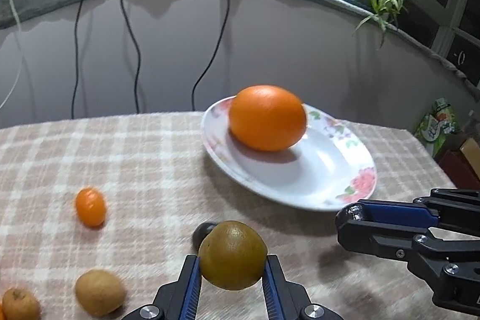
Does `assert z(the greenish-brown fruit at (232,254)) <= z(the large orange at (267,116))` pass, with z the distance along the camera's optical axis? Yes
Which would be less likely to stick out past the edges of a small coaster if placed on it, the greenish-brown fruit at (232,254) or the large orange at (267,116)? The greenish-brown fruit
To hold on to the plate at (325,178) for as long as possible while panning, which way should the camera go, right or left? Right
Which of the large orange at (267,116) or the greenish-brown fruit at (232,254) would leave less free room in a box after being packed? The large orange
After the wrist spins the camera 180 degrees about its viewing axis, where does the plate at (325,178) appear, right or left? Left
